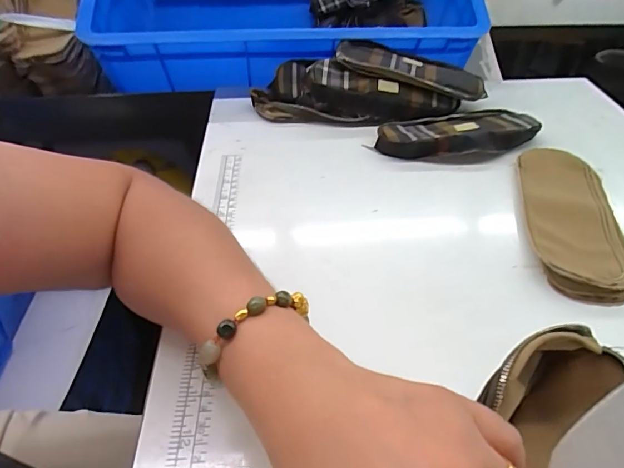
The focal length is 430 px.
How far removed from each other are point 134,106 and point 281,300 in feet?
1.583

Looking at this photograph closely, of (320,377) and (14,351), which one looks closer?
(320,377)

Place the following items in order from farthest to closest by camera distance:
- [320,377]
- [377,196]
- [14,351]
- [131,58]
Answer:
[14,351] → [131,58] → [377,196] → [320,377]

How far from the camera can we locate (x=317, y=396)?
0.198 m

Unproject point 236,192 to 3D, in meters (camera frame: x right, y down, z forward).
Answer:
(-0.078, -0.043, 0.439)

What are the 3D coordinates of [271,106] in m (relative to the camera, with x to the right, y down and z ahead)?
(-0.051, -0.159, 0.531)

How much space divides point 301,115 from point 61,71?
1.063ft

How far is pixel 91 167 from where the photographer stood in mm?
305

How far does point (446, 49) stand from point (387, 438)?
0.535m

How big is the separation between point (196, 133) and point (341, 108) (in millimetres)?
251

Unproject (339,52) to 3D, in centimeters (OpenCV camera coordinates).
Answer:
(3.3, -21.9, 51.5)

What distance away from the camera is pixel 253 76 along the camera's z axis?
0.607m

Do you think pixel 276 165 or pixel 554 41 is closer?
pixel 276 165

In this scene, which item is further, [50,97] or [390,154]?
[50,97]

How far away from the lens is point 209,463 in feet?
0.819

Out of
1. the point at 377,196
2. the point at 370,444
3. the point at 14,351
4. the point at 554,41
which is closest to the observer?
the point at 370,444

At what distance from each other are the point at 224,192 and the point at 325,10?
489 mm

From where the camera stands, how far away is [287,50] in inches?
21.95

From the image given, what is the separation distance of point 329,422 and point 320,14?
747 millimetres

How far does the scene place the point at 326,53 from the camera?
1.833 feet

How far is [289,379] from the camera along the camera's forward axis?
0.674ft

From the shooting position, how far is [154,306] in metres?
0.287

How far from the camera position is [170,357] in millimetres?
301
